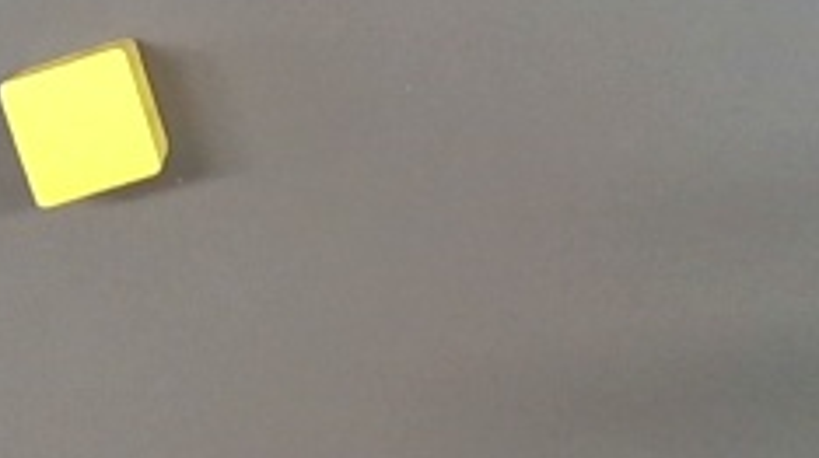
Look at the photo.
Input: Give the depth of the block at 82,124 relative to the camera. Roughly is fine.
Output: approximately 50 cm
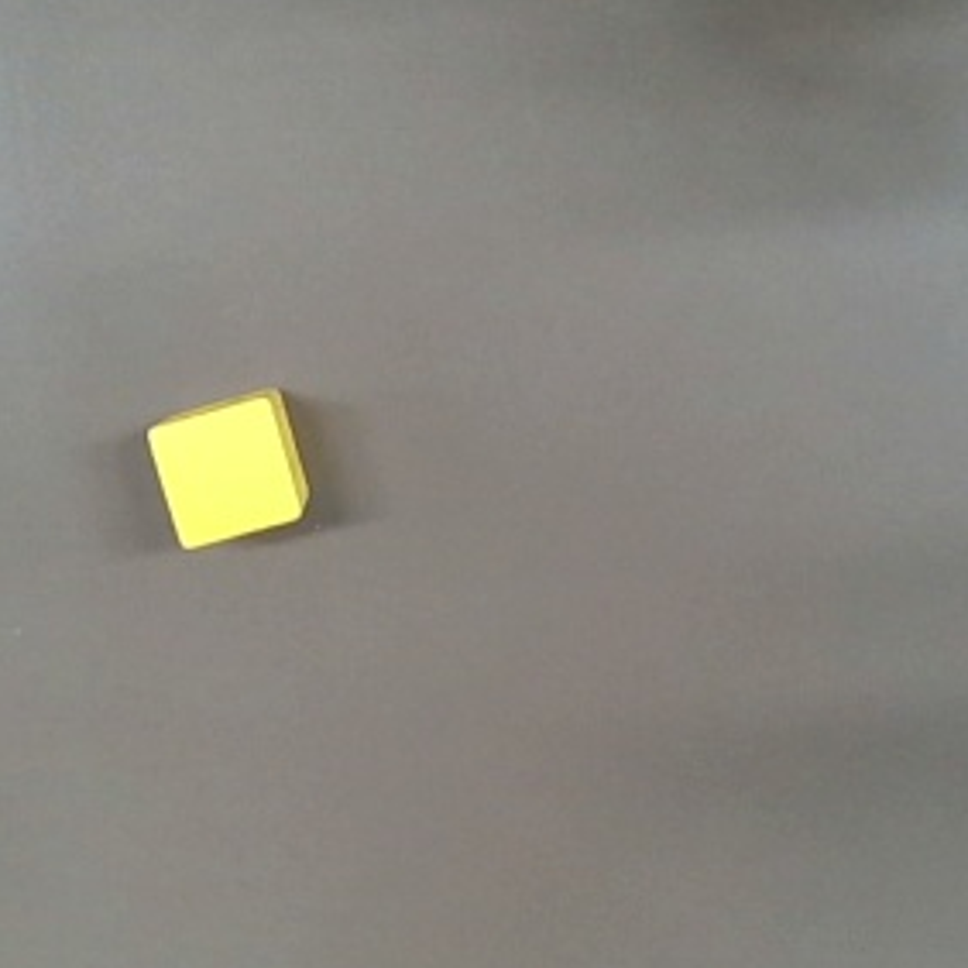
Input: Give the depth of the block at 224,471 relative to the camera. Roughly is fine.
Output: approximately 51 cm
